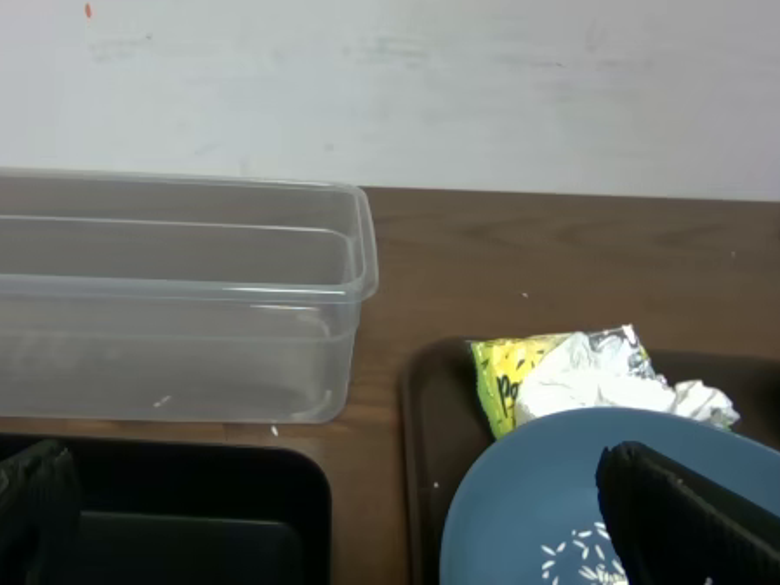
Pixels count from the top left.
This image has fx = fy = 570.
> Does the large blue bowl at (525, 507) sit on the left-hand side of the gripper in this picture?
Nope.
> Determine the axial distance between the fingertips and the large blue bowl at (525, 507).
113 millimeters.
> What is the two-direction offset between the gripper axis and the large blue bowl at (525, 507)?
Right by 87 millimeters; down by 137 millimeters.
